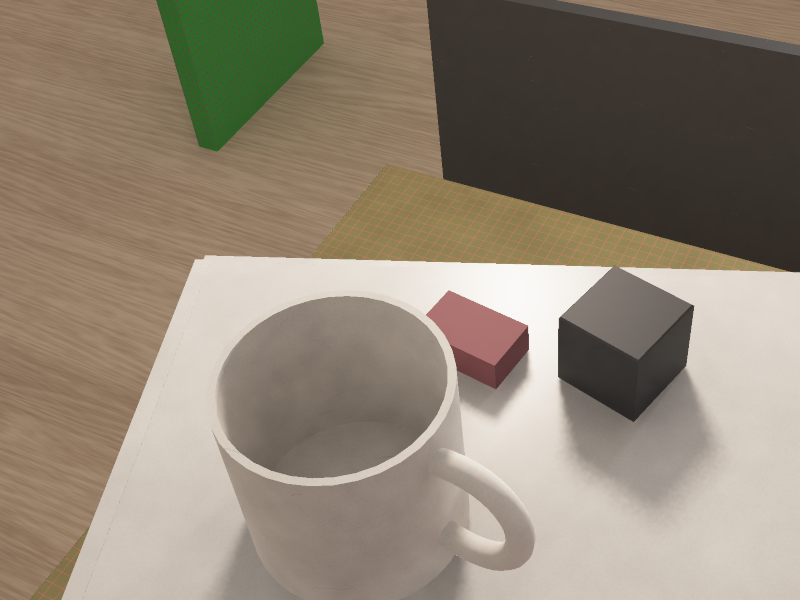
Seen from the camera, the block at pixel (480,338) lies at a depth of 462 mm.
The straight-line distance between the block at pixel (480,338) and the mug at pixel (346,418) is 67 mm.
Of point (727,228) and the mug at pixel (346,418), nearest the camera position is the mug at pixel (346,418).
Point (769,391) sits 447 mm from the camera.
